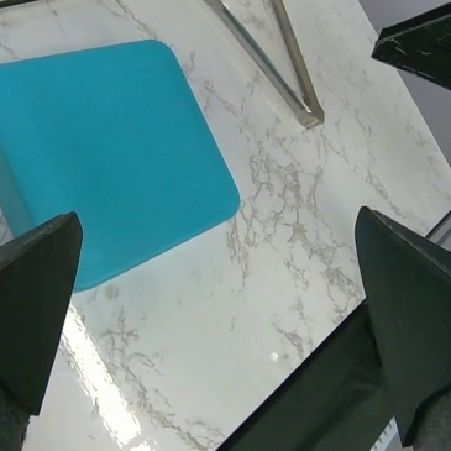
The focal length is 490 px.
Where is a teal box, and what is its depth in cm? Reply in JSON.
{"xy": [96, 135], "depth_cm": 38.9}
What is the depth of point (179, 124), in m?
0.437
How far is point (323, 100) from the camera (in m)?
0.666
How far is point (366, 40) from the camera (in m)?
0.776
